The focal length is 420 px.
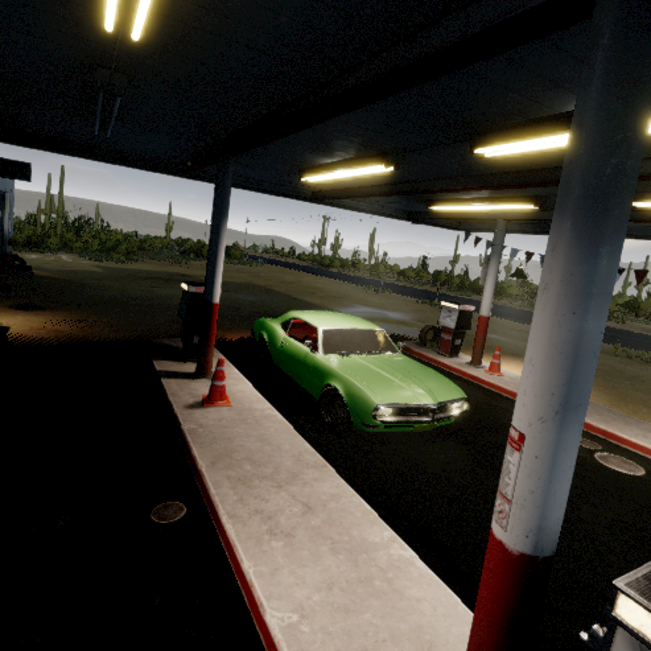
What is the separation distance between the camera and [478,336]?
11.2 m

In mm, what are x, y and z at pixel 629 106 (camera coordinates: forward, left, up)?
(1580, -1172, 845)

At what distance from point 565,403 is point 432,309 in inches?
894

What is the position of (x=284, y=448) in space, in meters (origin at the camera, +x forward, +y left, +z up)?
(5.50, 0.52, -1.55)

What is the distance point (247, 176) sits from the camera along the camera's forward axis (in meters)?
10.6

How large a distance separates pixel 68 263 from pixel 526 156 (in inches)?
1111

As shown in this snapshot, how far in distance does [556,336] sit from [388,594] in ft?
8.76

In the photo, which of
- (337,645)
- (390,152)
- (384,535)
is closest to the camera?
(337,645)

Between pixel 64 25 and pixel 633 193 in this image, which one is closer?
pixel 633 193

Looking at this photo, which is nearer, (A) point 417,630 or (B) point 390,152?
(A) point 417,630

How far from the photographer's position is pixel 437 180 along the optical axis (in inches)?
300

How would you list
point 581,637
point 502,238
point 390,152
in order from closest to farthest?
point 581,637, point 390,152, point 502,238

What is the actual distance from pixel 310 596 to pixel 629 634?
89.4 inches

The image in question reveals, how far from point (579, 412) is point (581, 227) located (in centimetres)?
77

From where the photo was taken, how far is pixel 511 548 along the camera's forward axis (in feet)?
6.45

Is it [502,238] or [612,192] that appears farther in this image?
[502,238]

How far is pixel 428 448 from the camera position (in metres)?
6.56

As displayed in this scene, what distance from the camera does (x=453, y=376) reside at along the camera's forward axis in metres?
10.8

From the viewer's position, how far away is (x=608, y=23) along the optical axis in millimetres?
1591

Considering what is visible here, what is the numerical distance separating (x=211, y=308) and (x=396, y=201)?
21.5ft

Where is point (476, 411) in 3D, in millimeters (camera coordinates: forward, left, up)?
(8499, -2985, -1681)

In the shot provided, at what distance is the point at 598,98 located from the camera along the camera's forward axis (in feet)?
5.33

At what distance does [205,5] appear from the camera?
2750 mm
